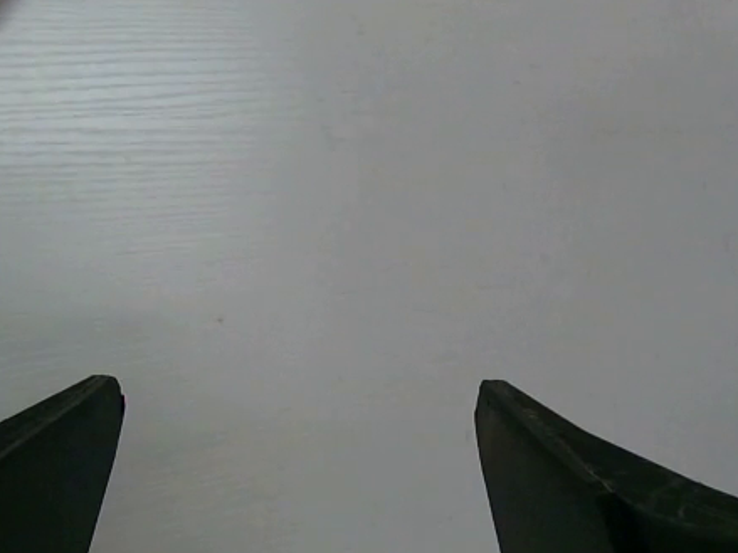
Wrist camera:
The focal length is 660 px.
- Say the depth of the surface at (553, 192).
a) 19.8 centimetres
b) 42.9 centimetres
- b)
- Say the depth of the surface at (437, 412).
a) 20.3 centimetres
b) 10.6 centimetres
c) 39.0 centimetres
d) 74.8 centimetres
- c)
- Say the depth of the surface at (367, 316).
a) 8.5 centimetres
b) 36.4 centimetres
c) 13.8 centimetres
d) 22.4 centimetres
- b)
